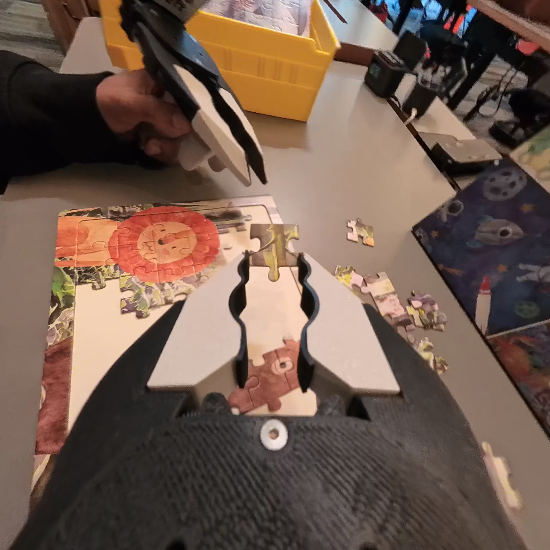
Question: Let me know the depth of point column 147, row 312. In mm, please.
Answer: Its depth is about 191mm.

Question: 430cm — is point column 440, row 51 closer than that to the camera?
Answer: yes

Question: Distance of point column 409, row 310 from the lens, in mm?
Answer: The camera is 246mm from point column 409, row 310.

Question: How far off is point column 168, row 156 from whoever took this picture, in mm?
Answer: I'd estimate 246mm.

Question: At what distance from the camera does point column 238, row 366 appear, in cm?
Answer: About 7.1cm.

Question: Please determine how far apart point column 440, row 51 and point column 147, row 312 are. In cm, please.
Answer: Looks like 293.7cm.

